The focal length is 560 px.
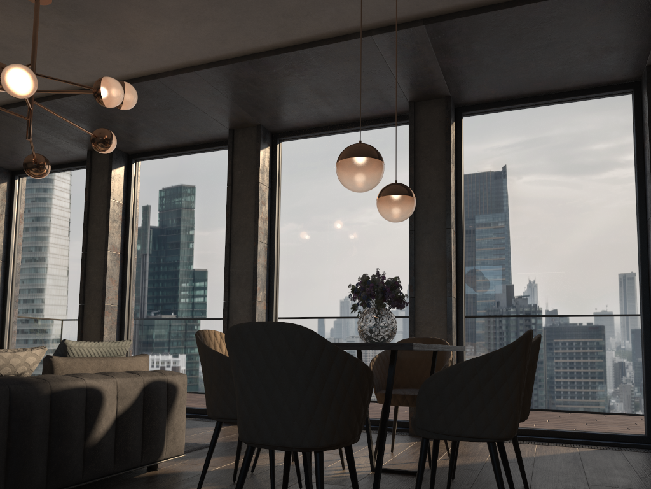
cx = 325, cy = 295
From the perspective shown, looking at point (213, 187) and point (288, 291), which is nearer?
point (288, 291)

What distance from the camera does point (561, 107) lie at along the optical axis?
16.2 ft

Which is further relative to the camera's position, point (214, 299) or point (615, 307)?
point (214, 299)

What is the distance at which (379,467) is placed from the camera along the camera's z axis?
245cm

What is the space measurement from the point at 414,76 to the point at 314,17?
1.11 meters

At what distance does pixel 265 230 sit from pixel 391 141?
5.05ft

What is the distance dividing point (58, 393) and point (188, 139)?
13.7 feet

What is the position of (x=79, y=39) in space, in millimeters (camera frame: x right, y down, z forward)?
(-1872, -1949, 4267)

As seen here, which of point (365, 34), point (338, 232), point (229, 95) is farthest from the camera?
point (338, 232)

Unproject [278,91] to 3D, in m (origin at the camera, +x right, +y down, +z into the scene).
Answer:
(-0.42, -1.81, 4.98)

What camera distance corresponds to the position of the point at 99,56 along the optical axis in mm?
4515

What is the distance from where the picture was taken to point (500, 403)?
7.27ft

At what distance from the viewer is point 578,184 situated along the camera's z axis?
4.83 meters

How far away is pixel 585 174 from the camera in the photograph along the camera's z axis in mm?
4819

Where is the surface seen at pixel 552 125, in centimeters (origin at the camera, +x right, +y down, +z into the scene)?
(200, -151, 495)

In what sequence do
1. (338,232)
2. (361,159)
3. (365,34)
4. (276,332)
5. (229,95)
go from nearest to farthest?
(276,332)
(361,159)
(365,34)
(229,95)
(338,232)

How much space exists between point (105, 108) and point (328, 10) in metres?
2.63

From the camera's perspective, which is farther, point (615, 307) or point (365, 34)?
point (615, 307)

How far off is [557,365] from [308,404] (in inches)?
137

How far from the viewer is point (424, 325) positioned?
4.94 metres

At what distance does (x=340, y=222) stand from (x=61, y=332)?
378 centimetres

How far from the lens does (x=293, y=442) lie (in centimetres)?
195

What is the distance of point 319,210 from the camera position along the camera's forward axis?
572cm
